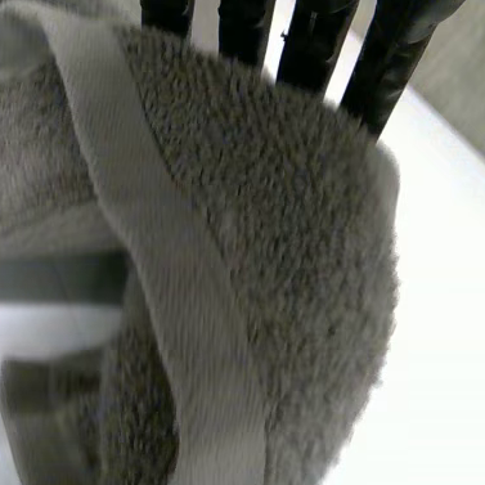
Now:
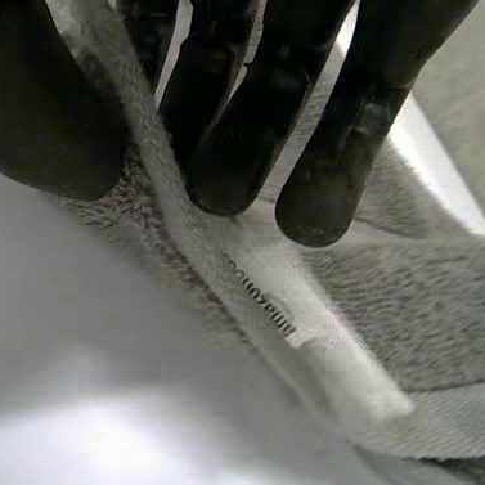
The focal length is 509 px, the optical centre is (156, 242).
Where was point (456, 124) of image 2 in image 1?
[438, 80]
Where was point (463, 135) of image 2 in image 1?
[449, 88]
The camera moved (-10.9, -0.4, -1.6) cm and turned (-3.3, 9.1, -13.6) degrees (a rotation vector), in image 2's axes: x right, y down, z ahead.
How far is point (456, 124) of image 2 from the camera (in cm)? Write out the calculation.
Same point in image 1: (438, 80)
Lens distortion: small
Corrected for the turn = (438, 80) rotated by (3.3, -9.1, 13.6) degrees = (375, 119)
Disparity in x = 375 − 456 = -81 px
Pixels from centre = 375 − 156 = 219 px
Depth = (focal length × move right − pixels from centre × move ahead) / disparity = (509 × (-10.9) − 219 × (-1.6)) / (-81) = (-5548.1 − (-350.4)) / (-81) = -5197.7 / (-81) = 64.2 cm
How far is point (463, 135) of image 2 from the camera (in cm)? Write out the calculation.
Same point in image 1: (449, 88)
Lens distortion: small
Corrected for the turn = (449, 88) rotated by (3.3, -9.1, 13.6) degrees = (382, 129)
Disparity in x = 382 − 463 = -81 px
Pixels from centre = 382 − 156 = 226 px
Depth = (focal length × move right − pixels from centre × move ahead) / disparity = (509 × (-10.9) − 226 × (-1.6)) / (-81) = (-5548.1 − (-361.6)) / (-81) = -5186.5 / (-81) = 64.0 cm
